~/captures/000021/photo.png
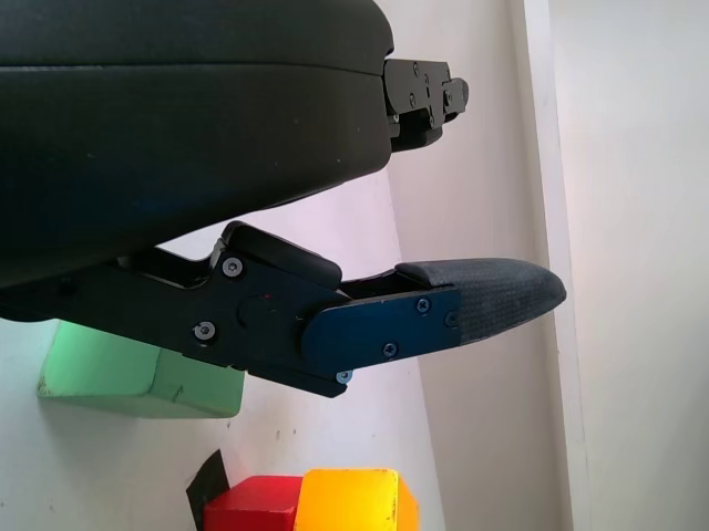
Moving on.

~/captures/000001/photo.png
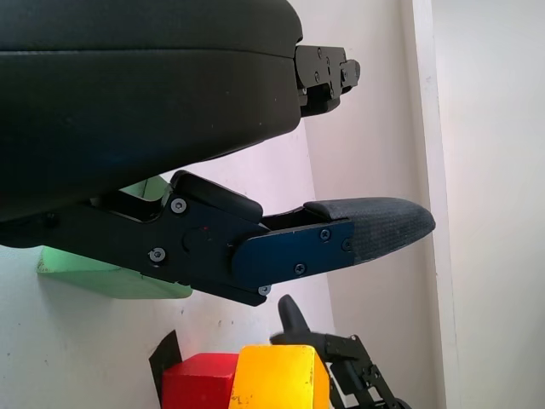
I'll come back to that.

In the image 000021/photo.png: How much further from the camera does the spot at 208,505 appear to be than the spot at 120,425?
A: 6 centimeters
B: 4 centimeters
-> B
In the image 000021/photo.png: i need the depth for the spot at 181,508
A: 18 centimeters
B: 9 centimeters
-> A
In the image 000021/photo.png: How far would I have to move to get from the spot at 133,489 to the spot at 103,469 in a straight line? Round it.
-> 2 centimeters
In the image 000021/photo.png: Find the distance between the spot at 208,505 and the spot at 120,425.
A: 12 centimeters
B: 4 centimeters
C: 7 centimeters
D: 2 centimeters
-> C
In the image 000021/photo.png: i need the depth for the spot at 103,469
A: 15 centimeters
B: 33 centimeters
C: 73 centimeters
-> A
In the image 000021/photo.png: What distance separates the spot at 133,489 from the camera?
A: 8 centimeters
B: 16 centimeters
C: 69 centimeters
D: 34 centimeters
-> B
